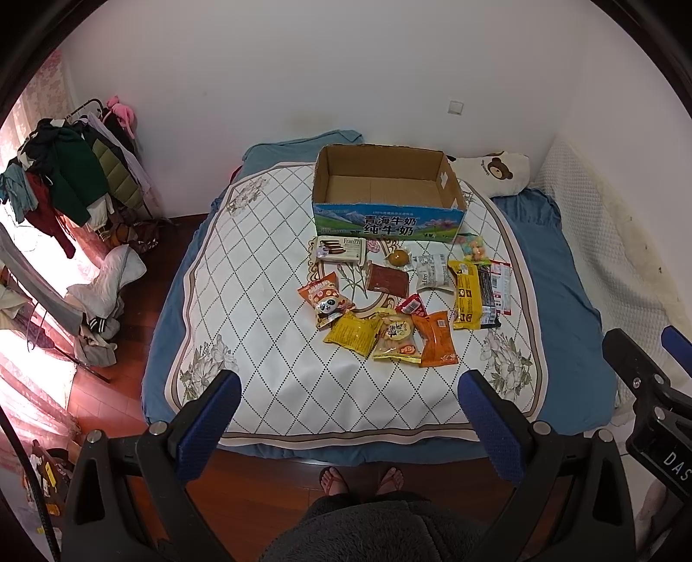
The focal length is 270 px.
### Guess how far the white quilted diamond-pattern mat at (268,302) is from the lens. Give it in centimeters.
It's about 50 cm away.

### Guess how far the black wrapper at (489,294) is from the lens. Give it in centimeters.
It's about 54 cm away.

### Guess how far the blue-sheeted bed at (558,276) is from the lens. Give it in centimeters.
It's about 94 cm away.

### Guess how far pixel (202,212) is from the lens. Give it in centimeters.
It's about 182 cm away.

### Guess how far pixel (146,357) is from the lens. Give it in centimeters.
It's about 123 cm away.

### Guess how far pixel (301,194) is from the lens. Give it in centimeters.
It's about 67 cm away.

